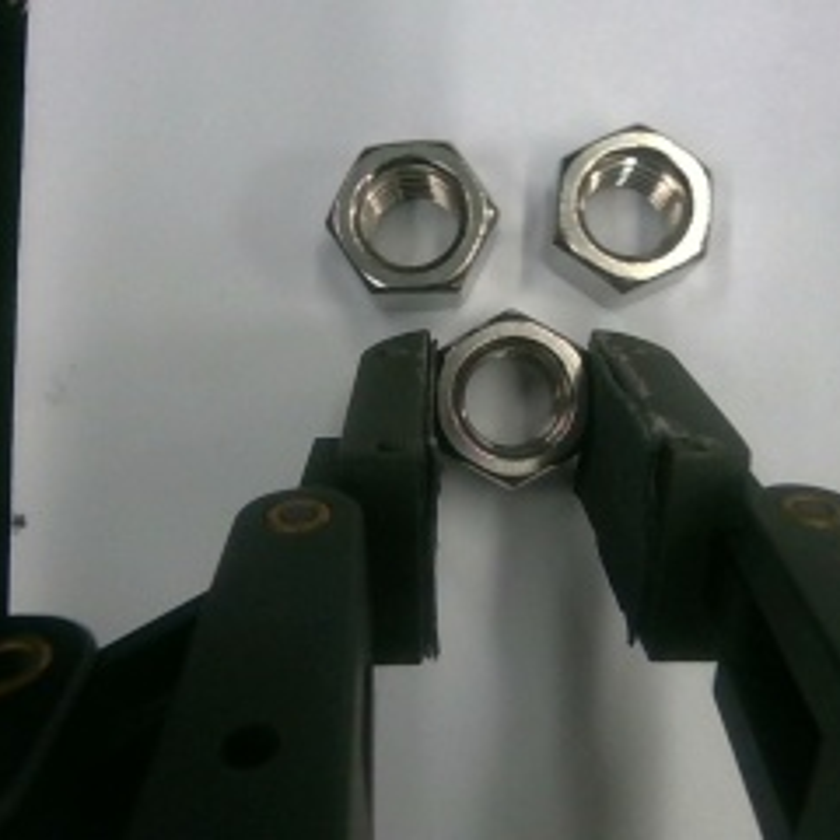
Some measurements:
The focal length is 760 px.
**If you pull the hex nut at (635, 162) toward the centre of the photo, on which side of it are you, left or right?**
left

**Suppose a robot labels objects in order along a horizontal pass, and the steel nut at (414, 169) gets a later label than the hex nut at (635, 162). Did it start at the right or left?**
right

